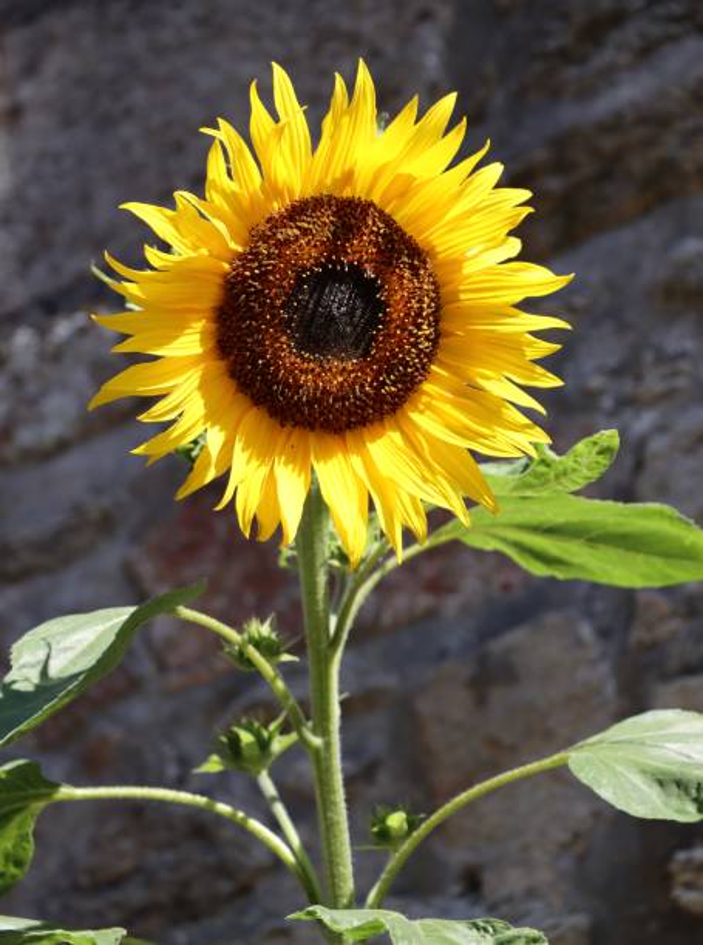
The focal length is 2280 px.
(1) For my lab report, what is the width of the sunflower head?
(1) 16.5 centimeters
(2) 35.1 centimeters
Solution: 1
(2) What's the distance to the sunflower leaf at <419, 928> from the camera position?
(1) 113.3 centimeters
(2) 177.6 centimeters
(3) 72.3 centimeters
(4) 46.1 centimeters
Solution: 3
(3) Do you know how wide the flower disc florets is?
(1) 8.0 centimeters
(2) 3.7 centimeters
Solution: 1
